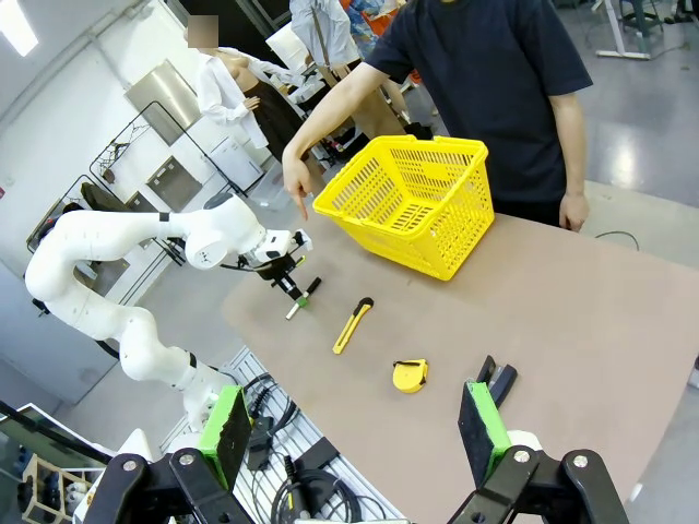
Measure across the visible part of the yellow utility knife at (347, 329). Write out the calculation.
Physical size ≈ 14.2 cm
Edges: (333, 352), (369, 298)
Size in the image = √((369 - 333)² + (352 - 298)²) = 65 px
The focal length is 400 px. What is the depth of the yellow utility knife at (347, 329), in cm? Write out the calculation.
Depth = focal length · physical size / size in the image = 400 · 14.2 / 65 = 87.4 cm
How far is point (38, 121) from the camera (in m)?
3.041
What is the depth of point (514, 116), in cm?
76.6
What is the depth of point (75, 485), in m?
2.267
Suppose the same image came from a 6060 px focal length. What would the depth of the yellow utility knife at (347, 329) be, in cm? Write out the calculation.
Depth = focal length · physical size / size in the image = 6060 · 14.2 / 65 = 1323.9 cm
